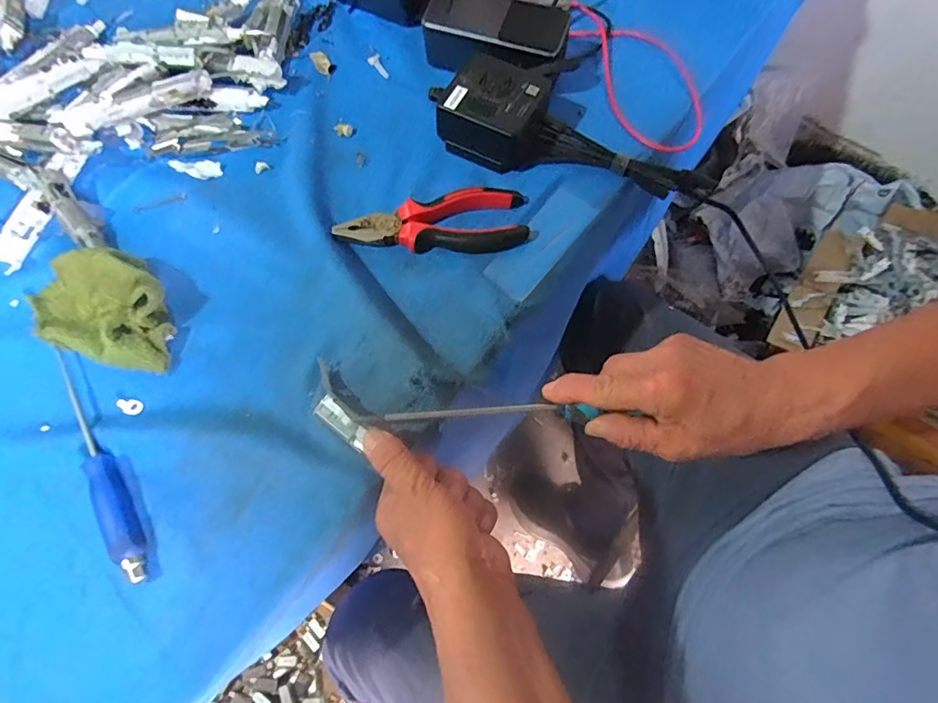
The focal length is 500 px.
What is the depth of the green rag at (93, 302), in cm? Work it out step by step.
Opposite edges: (34, 328), (175, 328)
True size ~ 10.9 cm
Size in pixels = 175 - 34 = 141 px
Depth = focal length * true size / size in pixels = 500 * 10.9 / 141 = 38.7 cm
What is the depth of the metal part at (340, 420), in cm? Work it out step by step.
Opposite edges: (315, 406), (363, 448)
True size ~ 4.5 cm
Size in pixels = sqrt((363 - 315)**2 + (448 - 406)**2) = 64 px
Depth = focal length * true size / size in pixels = 500 * 4.5 / 64 = 35.2 cm
